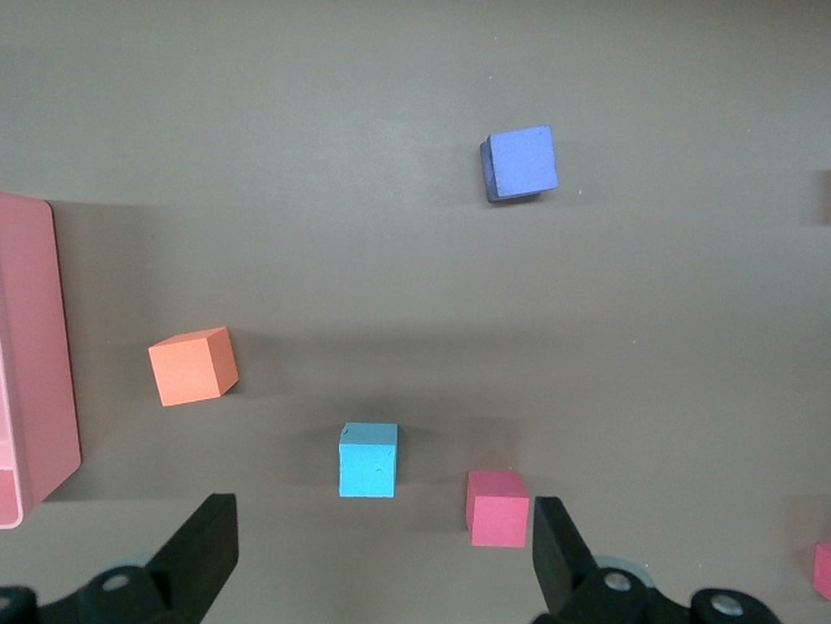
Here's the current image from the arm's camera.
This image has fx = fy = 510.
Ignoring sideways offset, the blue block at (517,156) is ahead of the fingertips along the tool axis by 32.7cm.
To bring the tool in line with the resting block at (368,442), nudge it left.
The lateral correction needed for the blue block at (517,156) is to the right.
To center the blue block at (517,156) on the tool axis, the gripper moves 10.2cm to the right and 18.6cm up.
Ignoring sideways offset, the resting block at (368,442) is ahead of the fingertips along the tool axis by 34.7cm.
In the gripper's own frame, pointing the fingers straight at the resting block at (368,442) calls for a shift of 4.3cm to the left and 9.7cm down.
